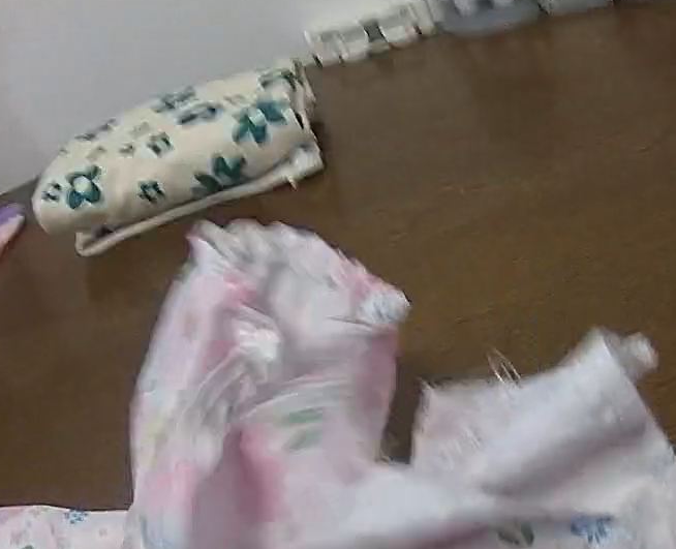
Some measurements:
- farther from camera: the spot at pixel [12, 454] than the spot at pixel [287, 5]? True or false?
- False.
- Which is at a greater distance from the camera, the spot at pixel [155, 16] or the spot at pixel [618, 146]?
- The spot at pixel [155, 16].
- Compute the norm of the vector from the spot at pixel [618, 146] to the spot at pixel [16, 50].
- 555 mm.
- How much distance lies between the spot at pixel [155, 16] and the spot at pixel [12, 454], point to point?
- 467 mm.
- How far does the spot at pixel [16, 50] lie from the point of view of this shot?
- 668 mm.
